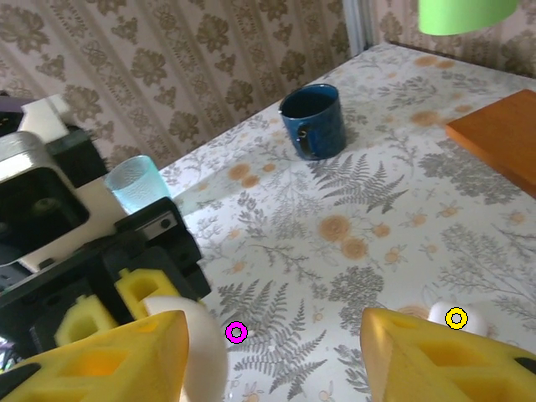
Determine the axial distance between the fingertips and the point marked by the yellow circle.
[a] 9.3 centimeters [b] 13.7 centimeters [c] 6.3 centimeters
b

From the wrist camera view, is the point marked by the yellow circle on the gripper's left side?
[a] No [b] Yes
a

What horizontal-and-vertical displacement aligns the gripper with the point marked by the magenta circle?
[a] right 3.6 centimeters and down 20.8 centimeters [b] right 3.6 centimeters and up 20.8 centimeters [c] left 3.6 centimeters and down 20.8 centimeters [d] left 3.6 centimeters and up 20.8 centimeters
c

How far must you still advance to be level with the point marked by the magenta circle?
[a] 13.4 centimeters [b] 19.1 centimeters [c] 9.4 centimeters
b

